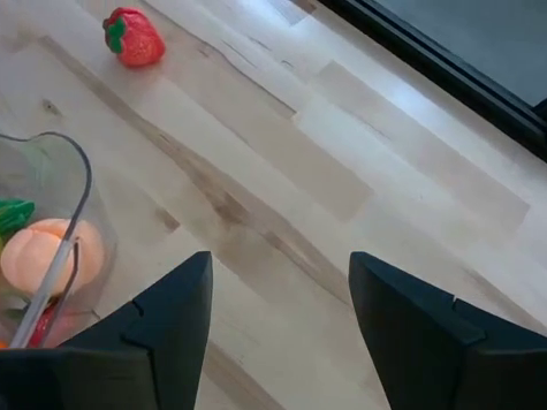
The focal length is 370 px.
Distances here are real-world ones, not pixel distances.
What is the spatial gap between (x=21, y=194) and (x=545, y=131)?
44.9 centimetres

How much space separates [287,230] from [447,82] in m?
0.224

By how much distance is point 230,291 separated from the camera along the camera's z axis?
27.2 cm

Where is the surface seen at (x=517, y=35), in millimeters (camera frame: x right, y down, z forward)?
(1115, -777, 1750)

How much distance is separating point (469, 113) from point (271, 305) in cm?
26.7

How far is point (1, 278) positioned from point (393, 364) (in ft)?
0.894

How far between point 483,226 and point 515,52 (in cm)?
178.9

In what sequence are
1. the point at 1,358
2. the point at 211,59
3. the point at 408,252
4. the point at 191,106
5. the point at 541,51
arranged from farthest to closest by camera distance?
the point at 541,51 → the point at 211,59 → the point at 191,106 → the point at 408,252 → the point at 1,358

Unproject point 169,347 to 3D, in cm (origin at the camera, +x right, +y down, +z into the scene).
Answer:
(-1.8, 2.4, 6.3)

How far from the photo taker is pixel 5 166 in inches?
11.10

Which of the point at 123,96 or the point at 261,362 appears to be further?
the point at 123,96

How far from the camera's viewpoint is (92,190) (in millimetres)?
285

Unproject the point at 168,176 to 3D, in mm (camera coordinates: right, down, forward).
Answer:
(-85, -23, 299)

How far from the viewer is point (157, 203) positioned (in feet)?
0.948

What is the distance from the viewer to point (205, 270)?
9.2 centimetres

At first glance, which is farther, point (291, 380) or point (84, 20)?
point (84, 20)

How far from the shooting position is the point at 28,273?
0.214 m

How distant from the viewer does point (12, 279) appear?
216 mm

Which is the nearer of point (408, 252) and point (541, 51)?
point (408, 252)

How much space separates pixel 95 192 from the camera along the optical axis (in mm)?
285

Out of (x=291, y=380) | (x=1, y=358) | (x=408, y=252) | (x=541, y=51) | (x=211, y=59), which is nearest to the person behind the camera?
(x=1, y=358)

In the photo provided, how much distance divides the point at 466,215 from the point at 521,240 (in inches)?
1.92

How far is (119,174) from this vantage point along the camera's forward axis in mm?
294
